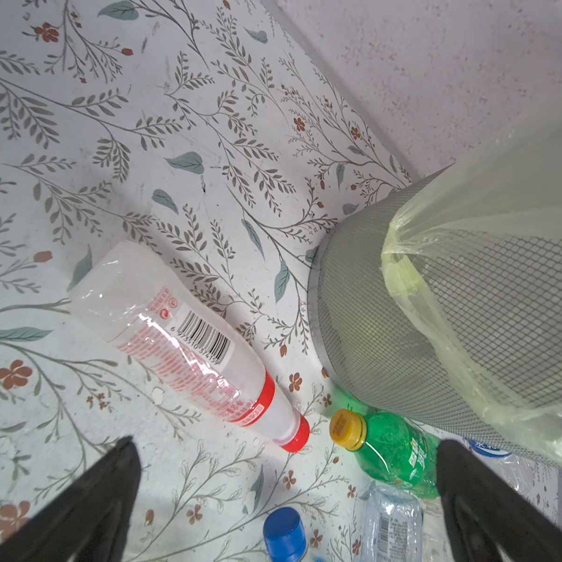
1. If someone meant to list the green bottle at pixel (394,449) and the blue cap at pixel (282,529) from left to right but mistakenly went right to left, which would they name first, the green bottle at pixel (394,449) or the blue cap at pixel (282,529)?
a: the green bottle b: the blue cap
a
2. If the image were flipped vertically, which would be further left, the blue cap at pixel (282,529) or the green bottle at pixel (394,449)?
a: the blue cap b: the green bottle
a
